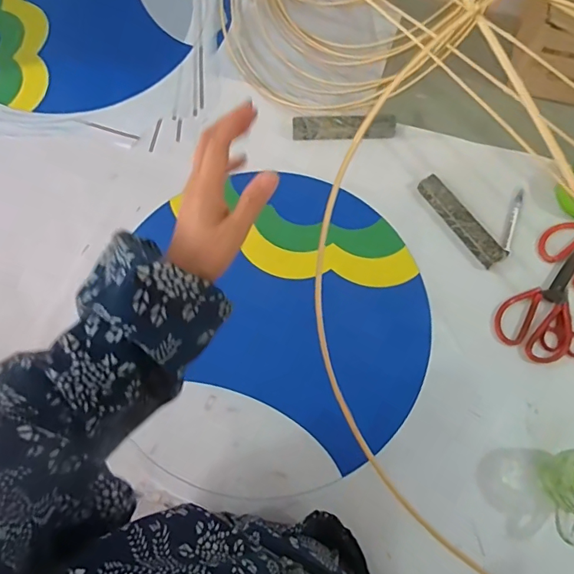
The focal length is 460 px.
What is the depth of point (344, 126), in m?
0.785
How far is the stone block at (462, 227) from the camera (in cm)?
74.4
